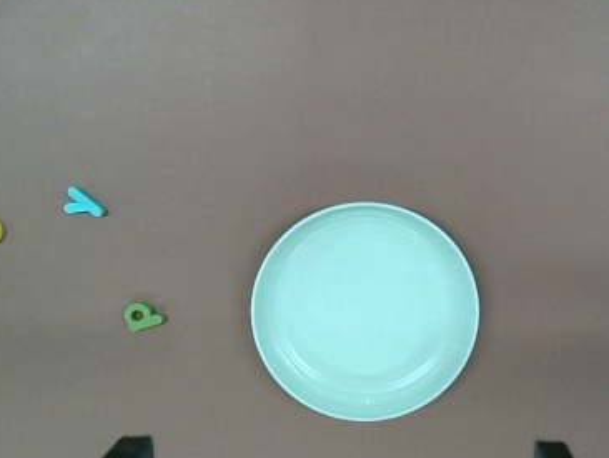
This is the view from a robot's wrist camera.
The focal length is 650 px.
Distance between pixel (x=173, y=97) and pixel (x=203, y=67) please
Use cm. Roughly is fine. I'd say 4 centimeters.
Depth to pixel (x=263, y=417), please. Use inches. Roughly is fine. 24 inches from the camera.
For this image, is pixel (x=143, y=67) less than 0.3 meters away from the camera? No
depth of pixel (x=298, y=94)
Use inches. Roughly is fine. 22 inches or so.
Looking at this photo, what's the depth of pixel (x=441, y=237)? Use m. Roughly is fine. 0.54 meters or so.
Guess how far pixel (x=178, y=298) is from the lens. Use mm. It's roughly 605 millimeters from the lens.
